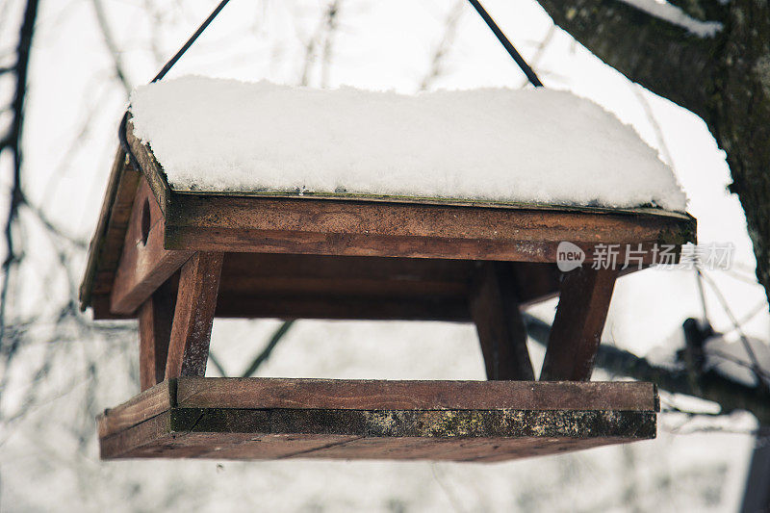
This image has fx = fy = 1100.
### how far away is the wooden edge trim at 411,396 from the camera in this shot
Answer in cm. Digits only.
61.6

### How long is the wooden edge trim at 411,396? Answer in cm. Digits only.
27.0

